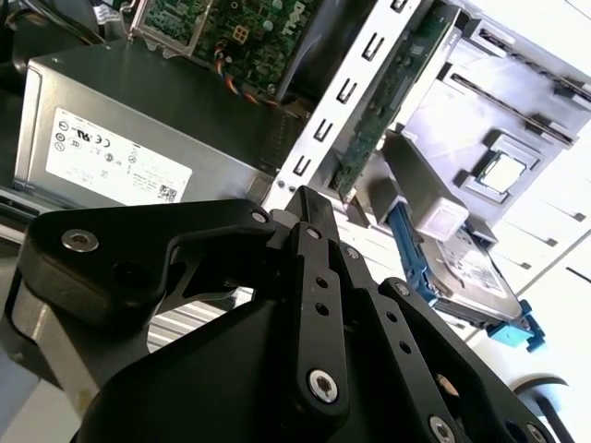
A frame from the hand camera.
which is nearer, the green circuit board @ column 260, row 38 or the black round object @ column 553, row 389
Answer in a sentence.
It's the green circuit board.
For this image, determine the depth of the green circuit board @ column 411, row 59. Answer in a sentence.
It's roughly 10.7 inches from the lens.
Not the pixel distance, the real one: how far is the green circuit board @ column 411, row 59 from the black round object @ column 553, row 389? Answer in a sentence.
That's roughly 90.7 inches.
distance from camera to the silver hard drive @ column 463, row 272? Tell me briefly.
Roughly 12.0 inches from the viewpoint.
